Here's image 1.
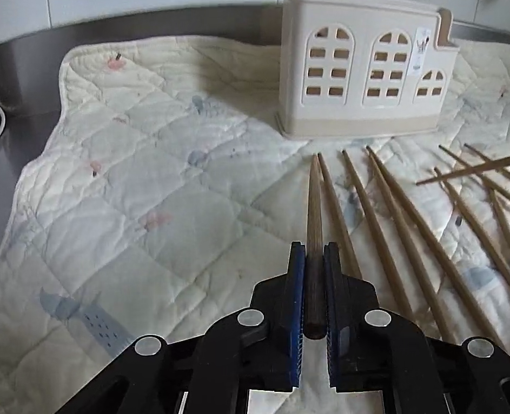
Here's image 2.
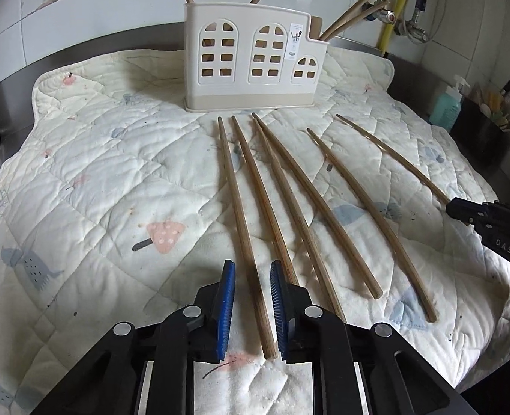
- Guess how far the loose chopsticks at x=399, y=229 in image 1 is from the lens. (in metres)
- approximately 0.235 metres
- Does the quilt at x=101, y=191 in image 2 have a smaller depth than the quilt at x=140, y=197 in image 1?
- yes
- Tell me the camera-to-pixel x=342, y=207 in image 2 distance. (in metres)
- approximately 0.182 metres
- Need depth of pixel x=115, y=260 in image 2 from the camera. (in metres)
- approximately 0.129 metres
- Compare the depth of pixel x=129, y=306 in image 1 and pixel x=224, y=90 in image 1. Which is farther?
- pixel x=224, y=90 in image 1
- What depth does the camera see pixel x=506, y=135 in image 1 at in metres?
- approximately 0.340 metres
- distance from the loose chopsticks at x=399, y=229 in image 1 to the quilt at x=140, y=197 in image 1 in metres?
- approximately 0.211 metres
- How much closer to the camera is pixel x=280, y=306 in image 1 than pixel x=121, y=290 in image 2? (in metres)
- 0.028 metres
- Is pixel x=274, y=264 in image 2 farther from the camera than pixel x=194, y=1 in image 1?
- no
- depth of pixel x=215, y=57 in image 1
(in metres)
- approximately 0.390 metres
